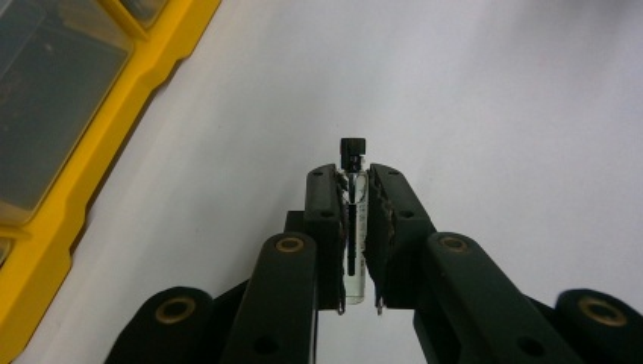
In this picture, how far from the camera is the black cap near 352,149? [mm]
88mm
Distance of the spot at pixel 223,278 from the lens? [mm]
177mm
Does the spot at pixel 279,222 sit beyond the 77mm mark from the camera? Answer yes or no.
yes
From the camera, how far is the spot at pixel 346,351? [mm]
164mm
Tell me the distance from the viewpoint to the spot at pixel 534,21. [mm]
205mm
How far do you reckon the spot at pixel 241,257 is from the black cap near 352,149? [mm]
116mm
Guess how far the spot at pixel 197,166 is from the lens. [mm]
194mm
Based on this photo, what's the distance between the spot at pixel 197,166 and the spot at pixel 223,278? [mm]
67mm
